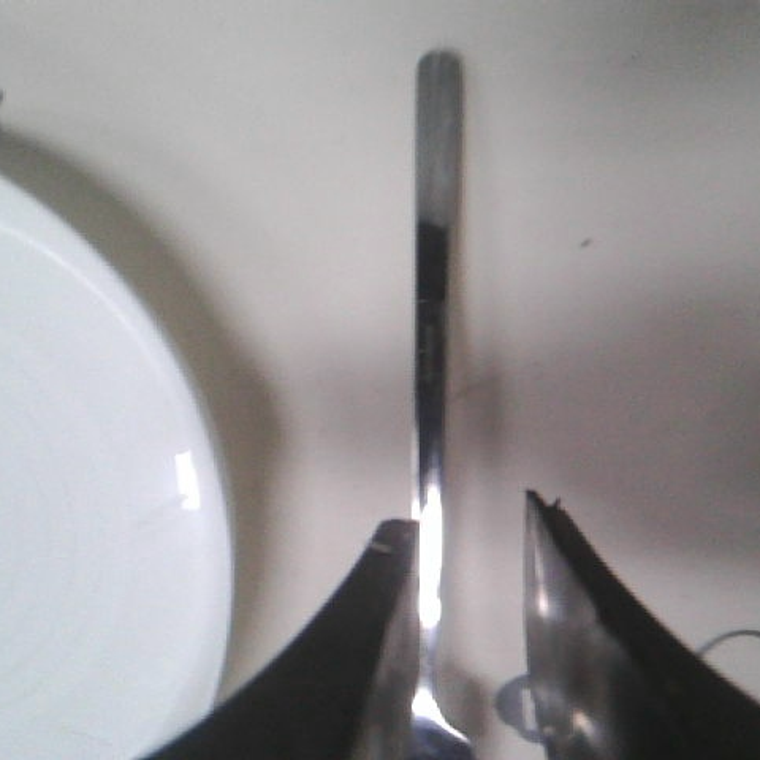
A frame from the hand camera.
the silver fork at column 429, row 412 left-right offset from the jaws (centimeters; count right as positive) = -1
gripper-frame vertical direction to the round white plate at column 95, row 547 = down
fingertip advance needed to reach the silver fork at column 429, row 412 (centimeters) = 6
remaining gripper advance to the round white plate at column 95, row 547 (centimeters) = 6
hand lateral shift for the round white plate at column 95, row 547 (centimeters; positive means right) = -9
